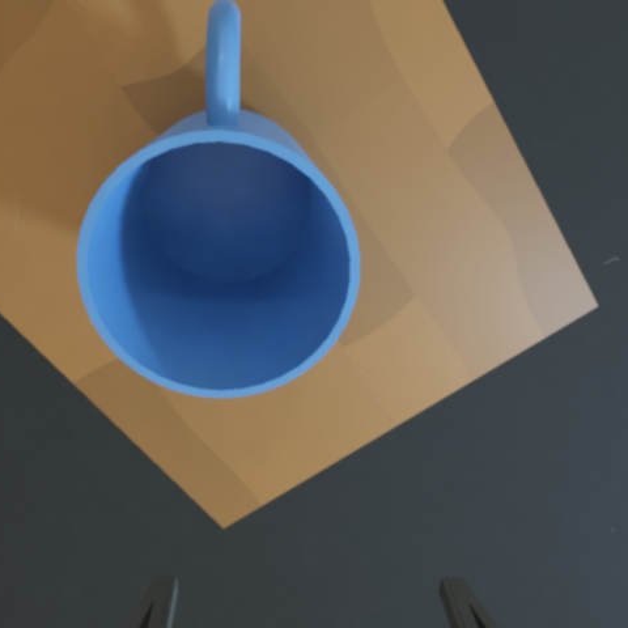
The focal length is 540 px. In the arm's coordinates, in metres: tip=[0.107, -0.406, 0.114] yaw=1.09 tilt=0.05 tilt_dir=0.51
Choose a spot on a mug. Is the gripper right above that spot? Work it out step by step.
Mug: pixel (219, 246)
Spot straight below the gripper: (271, 300)
Offset right in the picture ≈ -0.026 m
Offset up in the picture ≈ 0.031 m
Picture right, in the arm's axes = (cos(yaw), sin(yaw)) = (cos(1.09), sin(1.09)) = (0.462, 0.887)
Picture up, in the arm's axes = (-sin(yaw), cos(yaw)) = (-0.887, 0.462)
Move = offset right × picture right + offset up × picture up = -0.026 × (0.462, 0.887) + 0.031 × (-0.887, 0.462) = (-0.040, -0.009) m
Goal = tip + move = (0.107, -0.406) + (-0.040, -0.009) = (0.067, -0.415) m
Distance to move = √((-0.040)² + (-0.009)²) = 0.041 m
Lined up (within 0.02 m)? 0.041 ≥ 0.02, so no
